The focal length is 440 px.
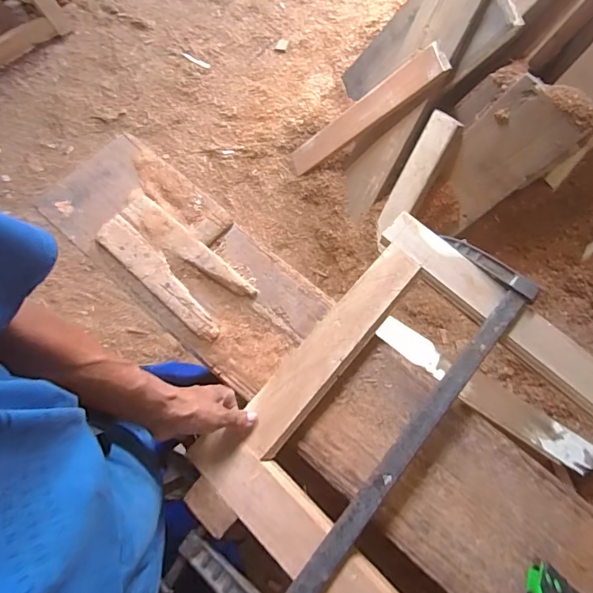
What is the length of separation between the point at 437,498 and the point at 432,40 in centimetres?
105.8

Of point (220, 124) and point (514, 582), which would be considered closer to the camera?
point (514, 582)

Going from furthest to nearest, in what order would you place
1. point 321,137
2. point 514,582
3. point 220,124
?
point 220,124 → point 321,137 → point 514,582

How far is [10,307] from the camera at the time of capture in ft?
1.39

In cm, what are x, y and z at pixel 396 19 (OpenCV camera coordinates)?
(31.4, -86.9, 121.9)

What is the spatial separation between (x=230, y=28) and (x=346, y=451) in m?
1.62

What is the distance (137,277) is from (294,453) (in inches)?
13.94

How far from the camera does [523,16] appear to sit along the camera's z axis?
888 millimetres

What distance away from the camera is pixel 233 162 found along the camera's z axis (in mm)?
1489

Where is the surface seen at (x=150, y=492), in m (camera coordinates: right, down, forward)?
(-0.166, 0.219, 0.591)

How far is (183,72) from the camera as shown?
5.149 feet

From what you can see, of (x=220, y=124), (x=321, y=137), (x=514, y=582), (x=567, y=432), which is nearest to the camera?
(x=514, y=582)

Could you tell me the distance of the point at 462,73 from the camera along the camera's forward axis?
1.03 metres

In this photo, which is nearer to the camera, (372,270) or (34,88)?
(372,270)

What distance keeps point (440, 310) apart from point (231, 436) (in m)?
0.77

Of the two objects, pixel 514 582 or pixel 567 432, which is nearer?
pixel 514 582

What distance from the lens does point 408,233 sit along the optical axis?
704mm

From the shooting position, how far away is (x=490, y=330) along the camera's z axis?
0.65 m

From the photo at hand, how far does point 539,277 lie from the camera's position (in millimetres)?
1151

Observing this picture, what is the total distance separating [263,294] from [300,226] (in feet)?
2.37

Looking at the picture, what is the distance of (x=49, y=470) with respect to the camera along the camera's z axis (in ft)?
1.28

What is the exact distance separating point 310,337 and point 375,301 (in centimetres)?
11.1

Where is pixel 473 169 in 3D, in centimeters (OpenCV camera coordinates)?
(45.7, -33.0, 105.7)
